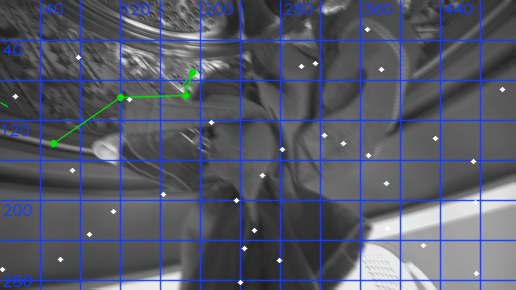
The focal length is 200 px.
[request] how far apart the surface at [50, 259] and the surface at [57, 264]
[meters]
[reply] 0.004 meters
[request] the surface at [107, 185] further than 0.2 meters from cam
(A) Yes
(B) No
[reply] B
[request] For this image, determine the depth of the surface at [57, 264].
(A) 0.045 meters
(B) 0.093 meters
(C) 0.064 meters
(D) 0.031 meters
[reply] B
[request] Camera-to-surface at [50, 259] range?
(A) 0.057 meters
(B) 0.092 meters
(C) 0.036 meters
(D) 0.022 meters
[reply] B
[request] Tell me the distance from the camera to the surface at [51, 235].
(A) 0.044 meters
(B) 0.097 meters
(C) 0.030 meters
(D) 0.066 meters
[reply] B
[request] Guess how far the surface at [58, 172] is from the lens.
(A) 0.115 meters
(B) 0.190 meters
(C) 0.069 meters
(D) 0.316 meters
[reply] A
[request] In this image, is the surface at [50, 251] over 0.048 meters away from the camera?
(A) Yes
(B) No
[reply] A
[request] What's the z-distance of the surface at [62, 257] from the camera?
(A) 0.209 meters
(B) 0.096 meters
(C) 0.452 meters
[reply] B
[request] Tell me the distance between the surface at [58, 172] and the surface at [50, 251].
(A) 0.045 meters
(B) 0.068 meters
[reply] A
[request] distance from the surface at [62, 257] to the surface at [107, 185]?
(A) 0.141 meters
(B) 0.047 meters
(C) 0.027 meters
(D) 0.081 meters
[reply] B
